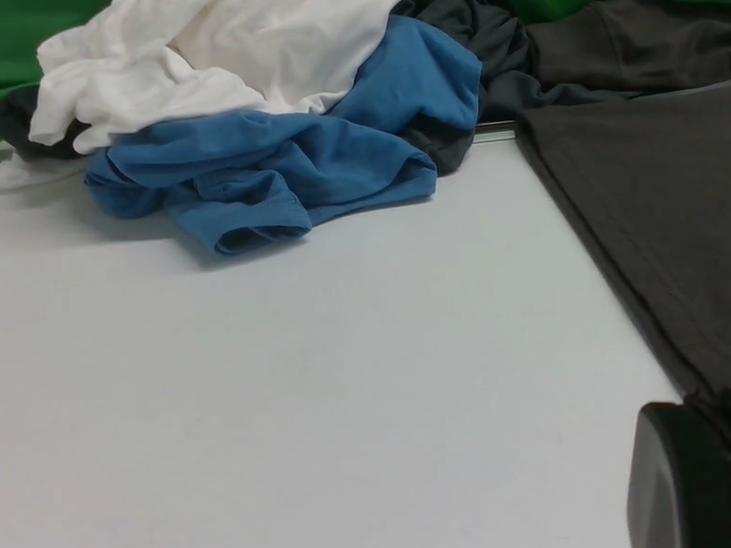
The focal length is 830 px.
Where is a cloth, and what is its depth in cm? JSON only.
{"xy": [253, 173], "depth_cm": 46.0}
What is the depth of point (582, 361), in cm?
35.6
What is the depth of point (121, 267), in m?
0.447
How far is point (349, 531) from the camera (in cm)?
29.1
